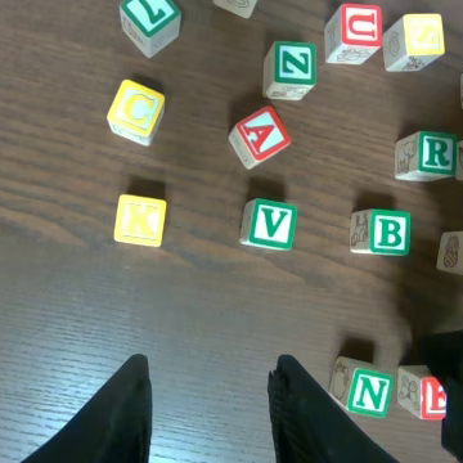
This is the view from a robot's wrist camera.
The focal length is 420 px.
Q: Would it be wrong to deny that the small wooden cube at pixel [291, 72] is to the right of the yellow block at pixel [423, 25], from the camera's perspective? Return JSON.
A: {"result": "no"}
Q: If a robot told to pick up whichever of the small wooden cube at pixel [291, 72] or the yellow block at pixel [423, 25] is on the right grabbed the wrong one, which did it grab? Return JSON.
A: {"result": "the small wooden cube"}
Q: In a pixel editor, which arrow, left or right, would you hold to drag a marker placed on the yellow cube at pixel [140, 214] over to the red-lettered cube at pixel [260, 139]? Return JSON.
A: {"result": "right"}
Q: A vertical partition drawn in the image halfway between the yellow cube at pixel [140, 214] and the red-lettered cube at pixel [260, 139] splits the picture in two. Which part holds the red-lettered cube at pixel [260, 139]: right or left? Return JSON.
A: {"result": "right"}
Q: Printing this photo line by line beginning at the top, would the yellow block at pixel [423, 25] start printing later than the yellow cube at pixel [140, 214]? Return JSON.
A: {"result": "no"}
